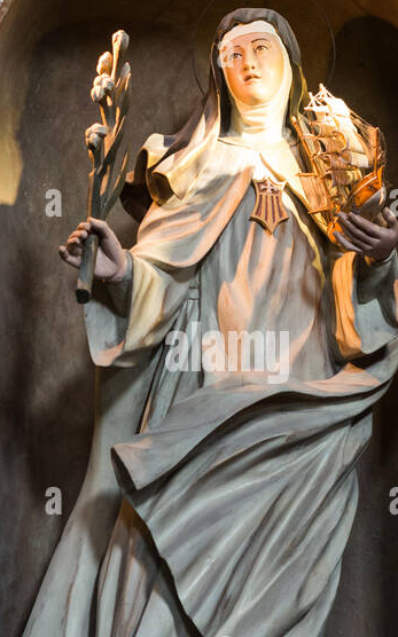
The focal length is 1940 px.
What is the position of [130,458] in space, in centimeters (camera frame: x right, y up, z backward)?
(-19, -39, -533)

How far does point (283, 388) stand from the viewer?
5.43 meters

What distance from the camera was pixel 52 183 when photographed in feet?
21.1

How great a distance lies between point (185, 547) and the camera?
17.5ft

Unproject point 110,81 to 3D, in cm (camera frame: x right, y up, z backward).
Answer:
(-24, 64, -529)

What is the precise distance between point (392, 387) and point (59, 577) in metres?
1.26

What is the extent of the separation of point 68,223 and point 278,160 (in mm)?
814

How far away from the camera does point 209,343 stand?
566 centimetres

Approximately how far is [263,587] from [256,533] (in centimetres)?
15

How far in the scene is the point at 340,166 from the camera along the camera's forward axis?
5.52 meters

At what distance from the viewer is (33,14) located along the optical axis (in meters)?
6.21

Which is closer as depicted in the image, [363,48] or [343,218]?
[343,218]

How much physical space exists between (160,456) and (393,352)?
783 mm

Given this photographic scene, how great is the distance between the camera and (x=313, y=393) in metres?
5.46

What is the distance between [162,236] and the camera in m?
5.74

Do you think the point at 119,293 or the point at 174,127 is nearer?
the point at 119,293

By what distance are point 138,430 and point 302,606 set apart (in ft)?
2.41

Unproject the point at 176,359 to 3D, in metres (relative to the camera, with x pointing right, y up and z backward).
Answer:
(-0.07, -0.12, -5.63)

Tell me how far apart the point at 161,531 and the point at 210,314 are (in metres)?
0.71

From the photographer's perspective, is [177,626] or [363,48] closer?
[177,626]

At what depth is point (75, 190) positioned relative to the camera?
643 centimetres
